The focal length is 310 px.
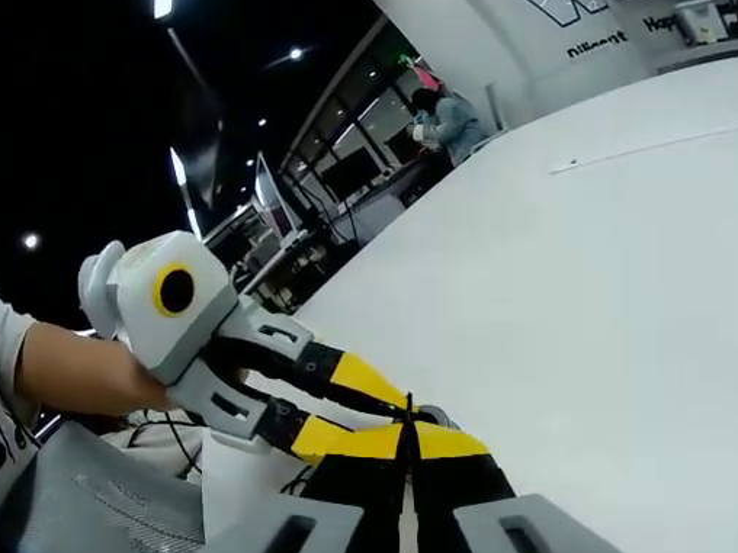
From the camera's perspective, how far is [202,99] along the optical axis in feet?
1.806

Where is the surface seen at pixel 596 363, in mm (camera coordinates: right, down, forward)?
(106, 42, 112)

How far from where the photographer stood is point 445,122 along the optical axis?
70.93 inches

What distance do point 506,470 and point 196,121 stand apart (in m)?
0.883

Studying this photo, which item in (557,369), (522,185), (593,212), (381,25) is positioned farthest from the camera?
(381,25)

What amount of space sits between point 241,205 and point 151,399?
5.388 metres

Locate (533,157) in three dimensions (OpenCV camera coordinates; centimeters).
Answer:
(28.5, -21.2, 45.5)

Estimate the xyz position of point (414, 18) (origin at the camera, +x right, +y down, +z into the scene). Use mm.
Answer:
(302, -2091, 1805)

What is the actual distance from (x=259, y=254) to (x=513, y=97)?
11.528ft

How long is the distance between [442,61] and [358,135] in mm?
2234

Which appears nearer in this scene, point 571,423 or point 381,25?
point 571,423

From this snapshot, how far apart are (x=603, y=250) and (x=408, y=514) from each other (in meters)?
0.203

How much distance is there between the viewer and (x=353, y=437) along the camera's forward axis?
0.298 feet

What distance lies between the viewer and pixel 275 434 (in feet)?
0.420

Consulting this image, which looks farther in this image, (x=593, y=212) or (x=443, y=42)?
(x=443, y=42)

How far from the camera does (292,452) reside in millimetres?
124

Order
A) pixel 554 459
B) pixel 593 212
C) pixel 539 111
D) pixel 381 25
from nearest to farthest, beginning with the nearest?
pixel 554 459, pixel 593 212, pixel 539 111, pixel 381 25

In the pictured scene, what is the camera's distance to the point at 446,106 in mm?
1793

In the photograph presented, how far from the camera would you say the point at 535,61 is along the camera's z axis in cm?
155.8

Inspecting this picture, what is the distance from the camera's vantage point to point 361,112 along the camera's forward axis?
376.5cm

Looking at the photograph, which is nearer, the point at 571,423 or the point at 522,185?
the point at 571,423

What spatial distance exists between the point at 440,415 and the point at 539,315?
8.8 centimetres

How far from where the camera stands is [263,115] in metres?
3.636
